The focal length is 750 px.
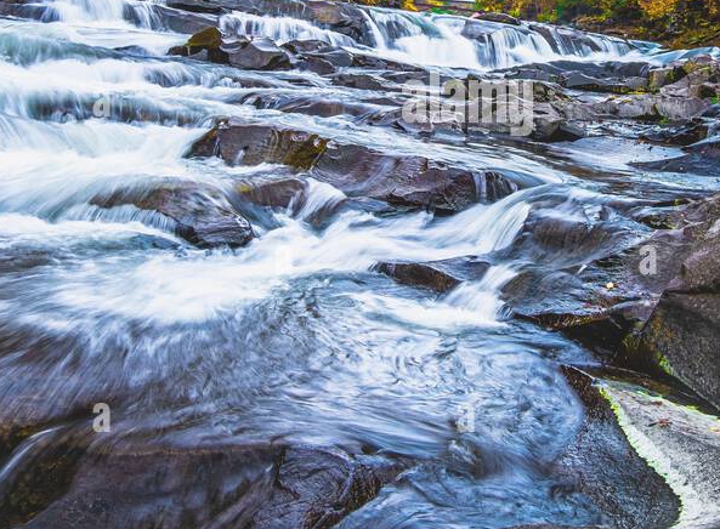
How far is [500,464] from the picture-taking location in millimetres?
4187

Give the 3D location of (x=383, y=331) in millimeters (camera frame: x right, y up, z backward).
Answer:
(206, -489, -5893)

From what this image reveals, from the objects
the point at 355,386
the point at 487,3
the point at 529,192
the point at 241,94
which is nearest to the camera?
the point at 355,386

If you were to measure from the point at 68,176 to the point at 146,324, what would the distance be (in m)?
3.77

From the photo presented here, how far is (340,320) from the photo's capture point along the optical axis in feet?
19.8

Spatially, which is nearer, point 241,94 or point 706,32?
point 241,94

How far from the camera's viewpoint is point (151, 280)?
20.9 ft

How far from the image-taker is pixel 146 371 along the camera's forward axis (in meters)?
4.98

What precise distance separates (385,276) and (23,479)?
3.58 m

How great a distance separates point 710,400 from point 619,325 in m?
1.00

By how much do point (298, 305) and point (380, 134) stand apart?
5.15 metres

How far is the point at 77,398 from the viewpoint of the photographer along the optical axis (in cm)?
460

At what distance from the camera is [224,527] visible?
3574 mm

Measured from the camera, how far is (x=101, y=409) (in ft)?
14.6

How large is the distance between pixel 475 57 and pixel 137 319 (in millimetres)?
21293

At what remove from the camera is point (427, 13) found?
1132 inches

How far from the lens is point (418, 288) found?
6718mm

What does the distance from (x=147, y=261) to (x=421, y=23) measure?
20726 mm

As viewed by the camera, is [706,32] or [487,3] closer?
[706,32]

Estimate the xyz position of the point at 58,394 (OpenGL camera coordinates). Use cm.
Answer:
(-163, -69, -462)

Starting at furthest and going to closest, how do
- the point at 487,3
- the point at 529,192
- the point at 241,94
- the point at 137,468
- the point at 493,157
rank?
1. the point at 487,3
2. the point at 241,94
3. the point at 493,157
4. the point at 529,192
5. the point at 137,468

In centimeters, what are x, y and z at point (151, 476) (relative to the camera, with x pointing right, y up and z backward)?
(-94, -96, -386)

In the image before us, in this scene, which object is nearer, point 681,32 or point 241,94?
point 241,94
